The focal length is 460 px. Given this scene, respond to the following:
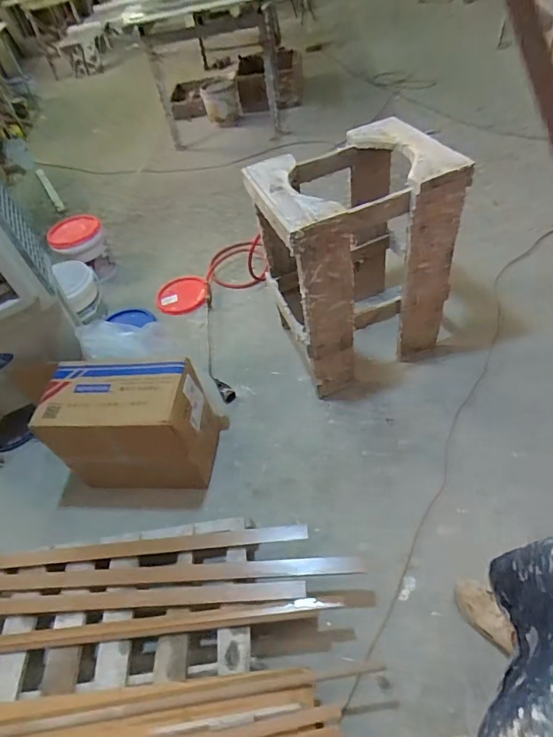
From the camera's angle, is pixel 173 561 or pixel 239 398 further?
pixel 239 398

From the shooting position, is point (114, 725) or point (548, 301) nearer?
point (114, 725)

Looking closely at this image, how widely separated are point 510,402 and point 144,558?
131.0 cm

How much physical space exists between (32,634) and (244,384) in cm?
102.9

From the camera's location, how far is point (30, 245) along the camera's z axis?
4.645 feet

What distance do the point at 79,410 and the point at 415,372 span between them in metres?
1.20

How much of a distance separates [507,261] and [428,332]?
2.400 ft

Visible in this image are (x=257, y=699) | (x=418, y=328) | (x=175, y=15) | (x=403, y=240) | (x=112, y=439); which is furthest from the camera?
(x=175, y=15)

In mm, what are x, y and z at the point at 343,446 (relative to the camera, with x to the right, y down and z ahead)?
(234, 273, 1591)

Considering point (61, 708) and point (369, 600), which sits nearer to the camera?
point (61, 708)

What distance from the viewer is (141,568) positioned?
1248 mm

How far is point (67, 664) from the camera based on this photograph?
112.8 centimetres

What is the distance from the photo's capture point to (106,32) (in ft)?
7.49

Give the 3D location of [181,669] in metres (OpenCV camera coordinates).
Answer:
(-0.224, 0.710, 1.077)

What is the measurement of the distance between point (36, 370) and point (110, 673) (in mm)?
960

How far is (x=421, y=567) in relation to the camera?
1279 millimetres

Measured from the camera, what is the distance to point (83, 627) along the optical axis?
1.16 m

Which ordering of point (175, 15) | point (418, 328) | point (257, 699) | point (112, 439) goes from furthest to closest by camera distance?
point (175, 15)
point (418, 328)
point (112, 439)
point (257, 699)

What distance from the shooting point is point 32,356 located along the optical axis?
1.52 metres

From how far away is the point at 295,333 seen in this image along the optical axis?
5.279ft

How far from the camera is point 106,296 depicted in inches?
91.83

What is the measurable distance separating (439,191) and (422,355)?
722 mm

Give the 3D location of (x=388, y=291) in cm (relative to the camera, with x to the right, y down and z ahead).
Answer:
(52.8, -36.4, 214.1)
